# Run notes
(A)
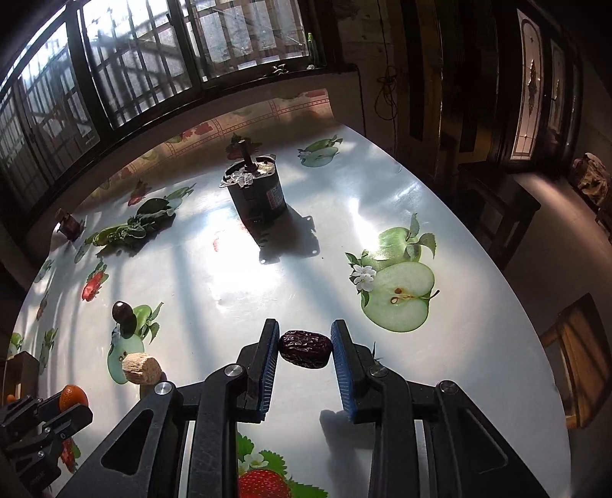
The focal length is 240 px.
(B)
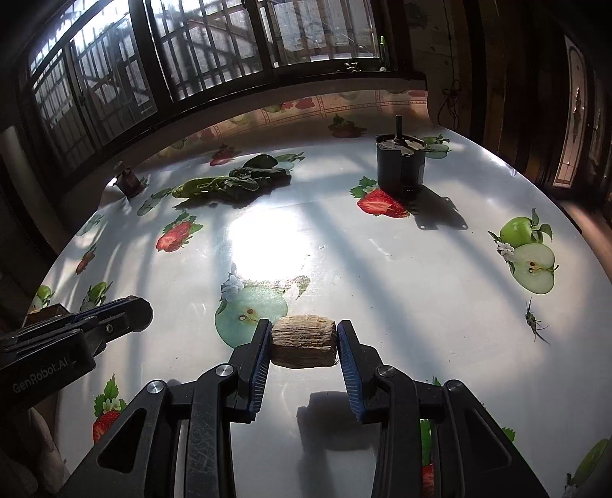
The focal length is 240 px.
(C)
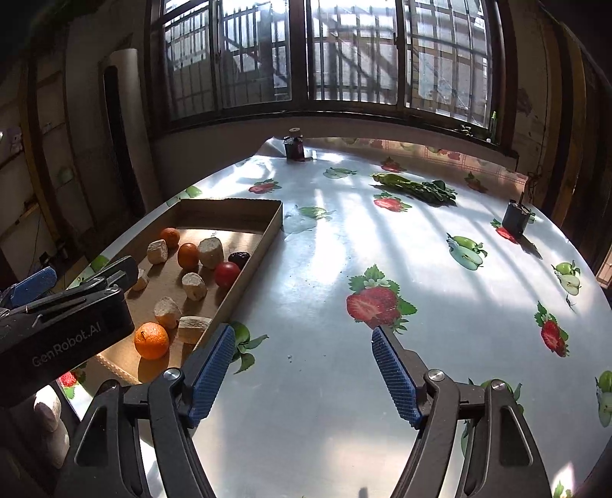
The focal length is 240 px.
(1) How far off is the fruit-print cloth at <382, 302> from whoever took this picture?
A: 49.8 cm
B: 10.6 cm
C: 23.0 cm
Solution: C
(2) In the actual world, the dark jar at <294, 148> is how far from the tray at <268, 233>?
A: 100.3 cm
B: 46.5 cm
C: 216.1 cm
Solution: B
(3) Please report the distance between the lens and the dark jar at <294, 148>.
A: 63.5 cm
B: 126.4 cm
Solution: A
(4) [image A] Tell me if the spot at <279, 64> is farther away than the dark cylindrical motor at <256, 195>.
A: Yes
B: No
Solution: A
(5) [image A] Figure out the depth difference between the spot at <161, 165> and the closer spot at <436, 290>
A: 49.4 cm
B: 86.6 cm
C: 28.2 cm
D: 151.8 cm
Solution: C
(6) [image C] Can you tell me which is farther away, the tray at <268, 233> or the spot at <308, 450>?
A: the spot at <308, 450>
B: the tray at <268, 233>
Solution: B
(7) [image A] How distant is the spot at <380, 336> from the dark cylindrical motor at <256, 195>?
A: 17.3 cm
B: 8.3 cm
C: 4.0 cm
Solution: A
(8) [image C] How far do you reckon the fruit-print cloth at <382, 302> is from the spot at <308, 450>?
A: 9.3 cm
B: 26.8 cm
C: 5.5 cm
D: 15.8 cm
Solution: D
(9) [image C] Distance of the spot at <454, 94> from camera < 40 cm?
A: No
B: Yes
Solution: A
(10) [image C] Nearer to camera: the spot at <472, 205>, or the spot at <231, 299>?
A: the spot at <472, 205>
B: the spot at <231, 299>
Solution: B
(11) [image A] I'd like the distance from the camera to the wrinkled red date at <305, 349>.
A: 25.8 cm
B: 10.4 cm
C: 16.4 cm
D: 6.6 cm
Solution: B
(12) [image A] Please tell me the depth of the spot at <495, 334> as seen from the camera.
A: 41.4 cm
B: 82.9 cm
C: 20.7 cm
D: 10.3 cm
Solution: D
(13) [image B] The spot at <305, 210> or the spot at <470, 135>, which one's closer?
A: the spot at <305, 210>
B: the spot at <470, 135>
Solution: A
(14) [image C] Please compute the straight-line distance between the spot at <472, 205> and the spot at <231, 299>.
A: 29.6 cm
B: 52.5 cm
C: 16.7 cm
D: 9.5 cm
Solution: B
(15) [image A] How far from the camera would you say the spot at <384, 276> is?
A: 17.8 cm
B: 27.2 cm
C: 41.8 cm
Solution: A
